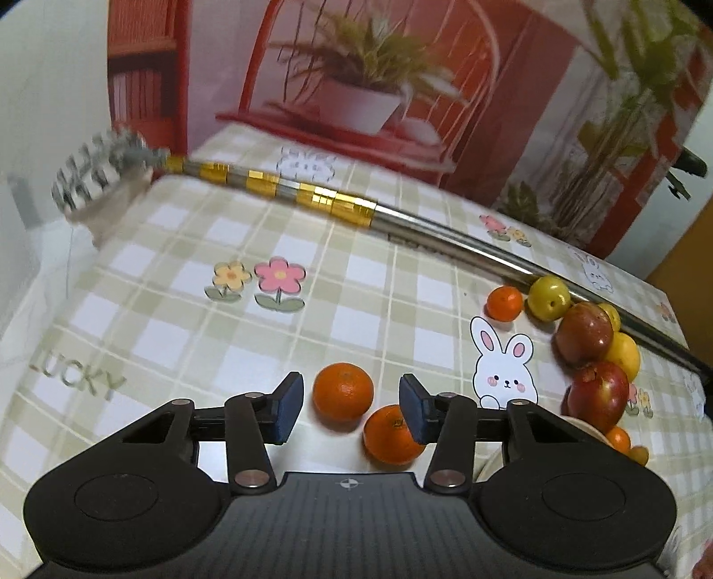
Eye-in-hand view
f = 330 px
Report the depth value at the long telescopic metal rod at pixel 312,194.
0.319 m.

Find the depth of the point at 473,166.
0.591 m.

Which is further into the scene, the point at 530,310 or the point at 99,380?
The point at 530,310.

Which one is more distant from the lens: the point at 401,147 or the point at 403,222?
The point at 401,147.

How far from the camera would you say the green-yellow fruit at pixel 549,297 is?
0.294 m.

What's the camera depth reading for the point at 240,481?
0.059 m.

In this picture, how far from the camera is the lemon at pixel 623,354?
0.253 m.

